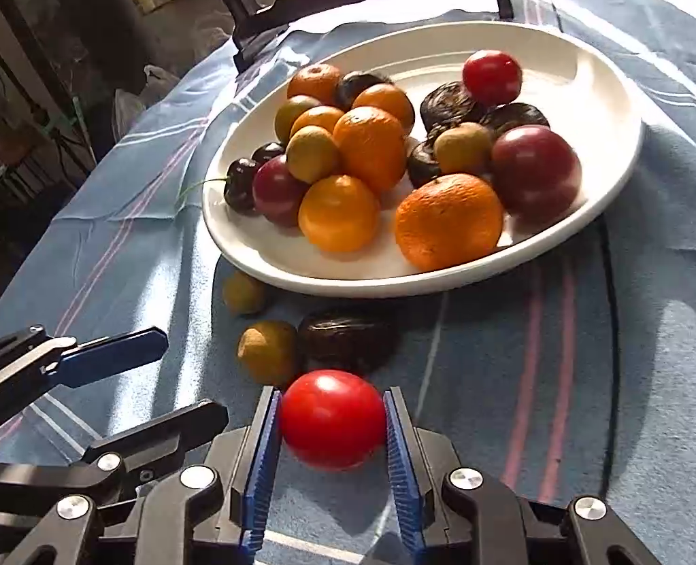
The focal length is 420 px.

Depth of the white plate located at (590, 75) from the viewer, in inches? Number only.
8.0
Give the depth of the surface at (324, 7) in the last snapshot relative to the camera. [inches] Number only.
18.3
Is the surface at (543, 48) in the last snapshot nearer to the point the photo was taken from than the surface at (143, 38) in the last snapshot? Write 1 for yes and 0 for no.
1
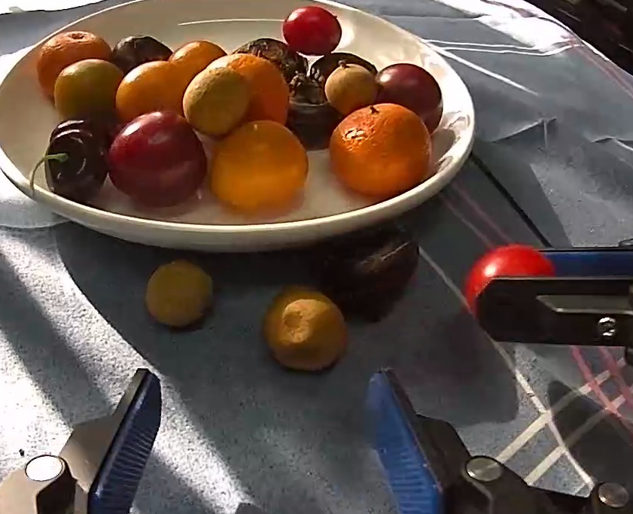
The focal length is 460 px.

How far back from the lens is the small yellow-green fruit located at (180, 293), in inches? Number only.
5.9
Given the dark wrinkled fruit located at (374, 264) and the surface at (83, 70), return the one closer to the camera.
dark wrinkled fruit located at (374, 264)
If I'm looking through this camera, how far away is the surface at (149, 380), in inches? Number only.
4.2
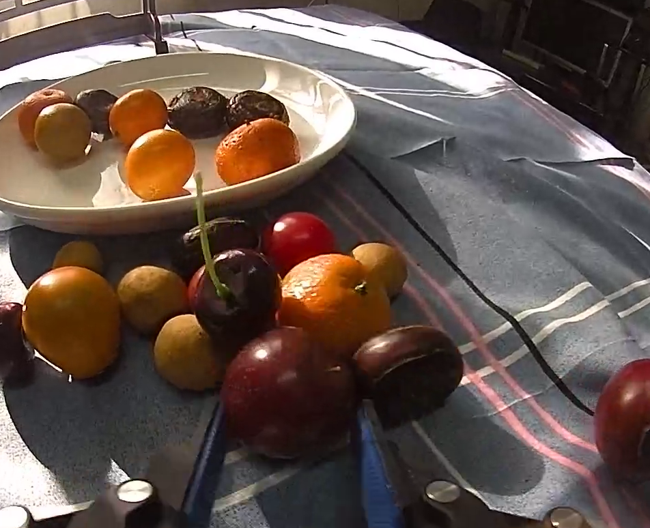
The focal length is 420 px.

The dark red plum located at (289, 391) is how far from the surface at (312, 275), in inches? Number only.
2.0
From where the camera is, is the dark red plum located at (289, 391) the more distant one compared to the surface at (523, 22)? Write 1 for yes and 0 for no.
0
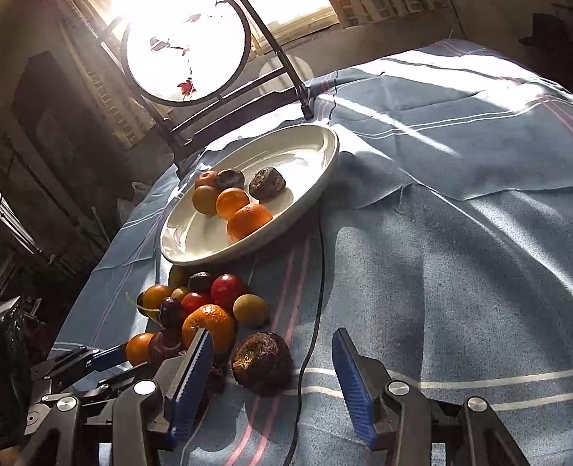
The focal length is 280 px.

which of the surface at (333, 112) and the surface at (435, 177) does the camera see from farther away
surface at (333, 112)
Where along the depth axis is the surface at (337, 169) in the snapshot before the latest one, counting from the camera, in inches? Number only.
10.1
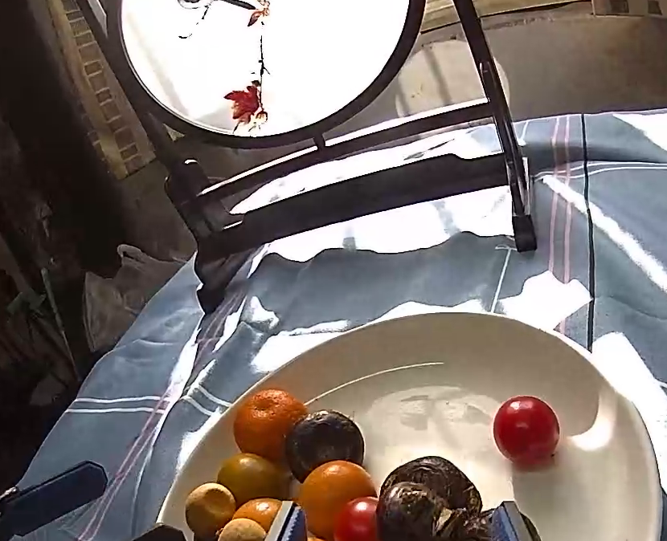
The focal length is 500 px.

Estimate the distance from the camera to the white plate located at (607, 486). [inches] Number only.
6.7
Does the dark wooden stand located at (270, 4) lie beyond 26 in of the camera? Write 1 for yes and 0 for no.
0
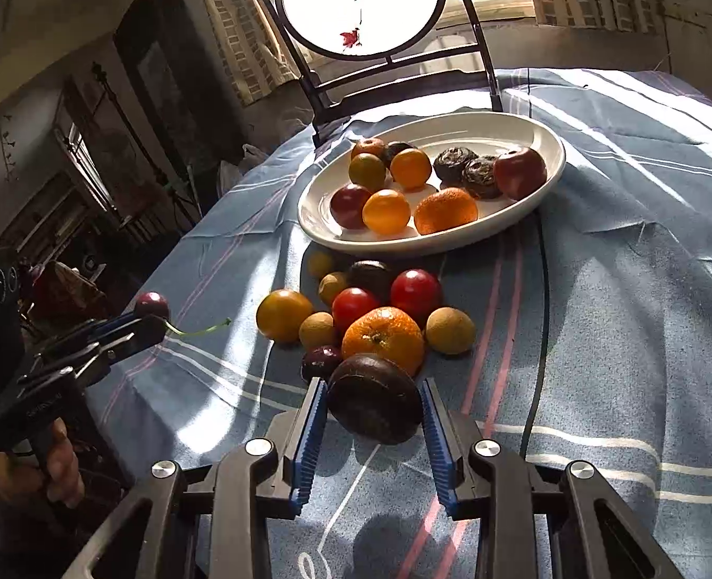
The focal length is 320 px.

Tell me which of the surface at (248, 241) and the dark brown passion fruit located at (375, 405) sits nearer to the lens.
dark brown passion fruit located at (375, 405)
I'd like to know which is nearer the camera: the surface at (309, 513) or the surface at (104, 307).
surface at (309, 513)
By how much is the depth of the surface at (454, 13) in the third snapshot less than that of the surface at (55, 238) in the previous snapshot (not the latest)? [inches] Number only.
16.7
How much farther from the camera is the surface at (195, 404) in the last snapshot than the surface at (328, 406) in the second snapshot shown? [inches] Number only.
2.8
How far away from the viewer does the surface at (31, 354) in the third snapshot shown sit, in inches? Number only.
5.1
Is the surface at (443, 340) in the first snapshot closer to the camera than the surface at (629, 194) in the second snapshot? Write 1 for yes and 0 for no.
1
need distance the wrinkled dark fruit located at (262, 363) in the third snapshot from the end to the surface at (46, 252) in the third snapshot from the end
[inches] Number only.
141.0
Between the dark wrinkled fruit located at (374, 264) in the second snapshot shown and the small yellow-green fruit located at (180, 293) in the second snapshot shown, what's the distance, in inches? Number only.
2.6
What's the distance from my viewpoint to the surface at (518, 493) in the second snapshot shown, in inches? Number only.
2.7
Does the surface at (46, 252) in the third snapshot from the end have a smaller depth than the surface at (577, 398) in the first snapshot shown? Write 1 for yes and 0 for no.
0
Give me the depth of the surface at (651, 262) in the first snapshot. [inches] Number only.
5.4
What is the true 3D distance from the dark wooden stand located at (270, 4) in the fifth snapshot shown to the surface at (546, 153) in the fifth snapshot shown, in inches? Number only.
12.9
